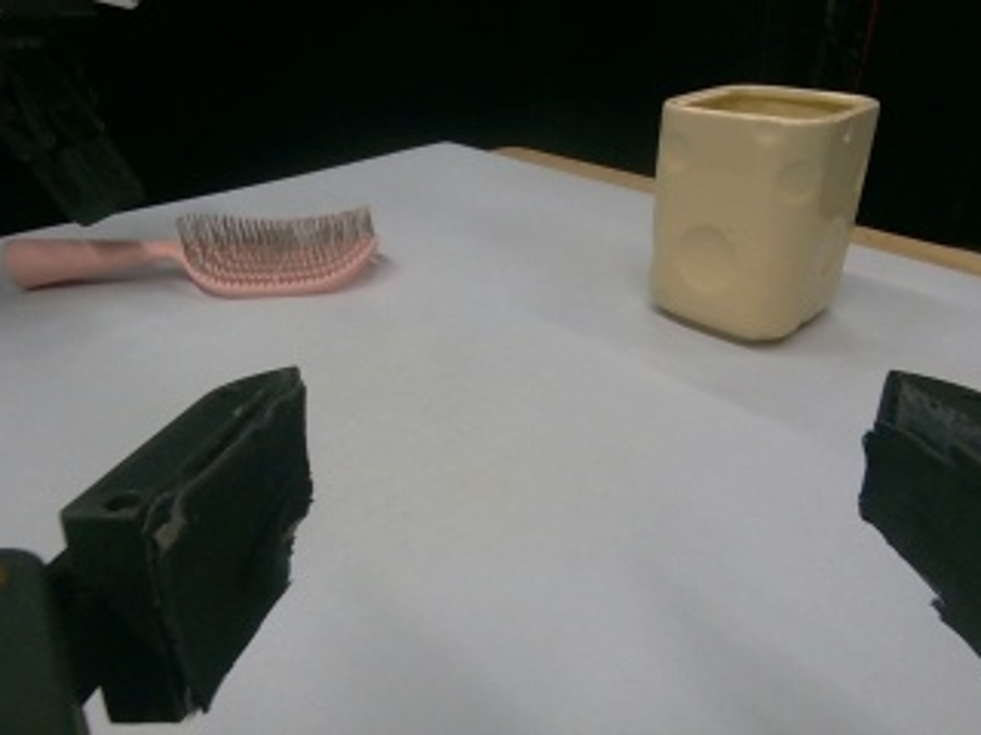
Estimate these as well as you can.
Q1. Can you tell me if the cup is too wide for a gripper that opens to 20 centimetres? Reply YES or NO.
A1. NO

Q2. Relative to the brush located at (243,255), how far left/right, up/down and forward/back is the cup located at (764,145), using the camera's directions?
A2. 27.6 centimetres to the right; 2.4 centimetres up; 13.5 centimetres back

